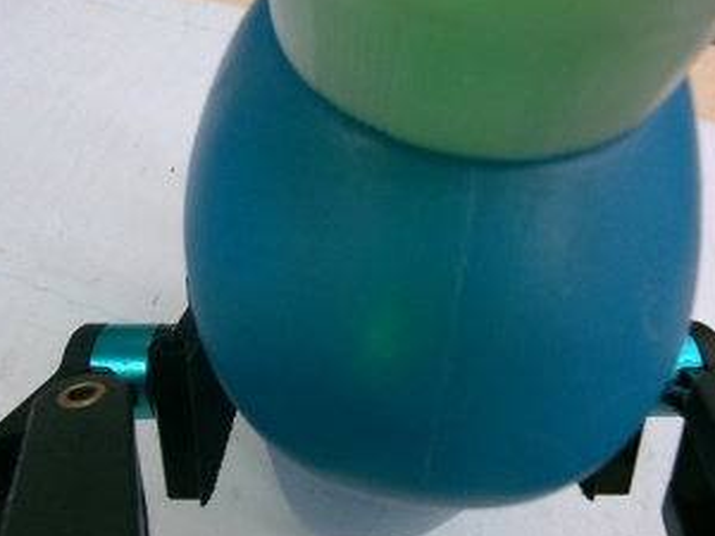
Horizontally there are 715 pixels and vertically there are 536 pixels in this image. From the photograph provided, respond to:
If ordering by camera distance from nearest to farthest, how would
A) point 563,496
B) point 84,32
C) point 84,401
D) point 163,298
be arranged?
point 84,401
point 563,496
point 163,298
point 84,32

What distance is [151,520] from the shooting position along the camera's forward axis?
17.8cm

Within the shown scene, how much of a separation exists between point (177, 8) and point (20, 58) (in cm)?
9.6

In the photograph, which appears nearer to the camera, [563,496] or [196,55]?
[563,496]

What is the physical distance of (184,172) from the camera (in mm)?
249

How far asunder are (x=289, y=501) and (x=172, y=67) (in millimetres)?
235

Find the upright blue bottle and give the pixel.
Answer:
(437,322)

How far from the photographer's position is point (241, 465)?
0.188m

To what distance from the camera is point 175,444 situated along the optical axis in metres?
0.080

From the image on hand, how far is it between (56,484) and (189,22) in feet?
1.021

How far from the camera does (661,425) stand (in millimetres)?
207

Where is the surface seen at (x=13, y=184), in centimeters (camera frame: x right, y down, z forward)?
(-16.8, -4.1, 24.0)

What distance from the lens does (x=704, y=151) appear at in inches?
10.97

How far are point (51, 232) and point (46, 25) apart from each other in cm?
15.4

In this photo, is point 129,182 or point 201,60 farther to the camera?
point 201,60

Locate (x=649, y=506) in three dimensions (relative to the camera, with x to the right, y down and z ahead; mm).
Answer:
(104, 85, 192)

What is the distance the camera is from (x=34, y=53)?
0.932 ft

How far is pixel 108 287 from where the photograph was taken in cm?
21.8
